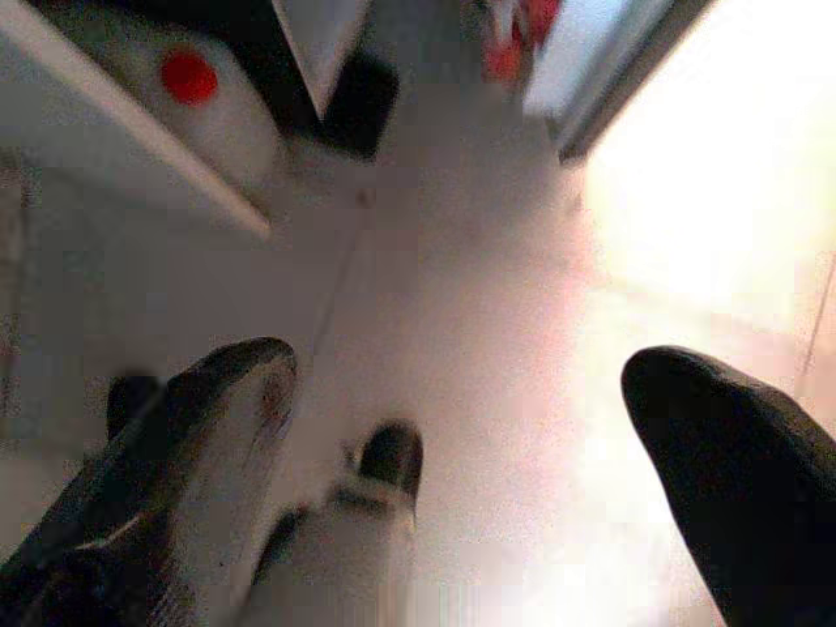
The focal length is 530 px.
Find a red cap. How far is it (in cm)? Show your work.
Position in the image: (197, 86)
Edges: (169, 93), (206, 60)
Apparent size = √((206 − 169)² + (93 − 60)²) = 50 px
Physical size ≈ 4.0 cm
Depth = focal length × physical size / apparent size = 530 × 4.0 / 50 = 42.4 cm
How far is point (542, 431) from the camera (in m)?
0.614
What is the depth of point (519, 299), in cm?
62.3
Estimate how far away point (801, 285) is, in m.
0.636
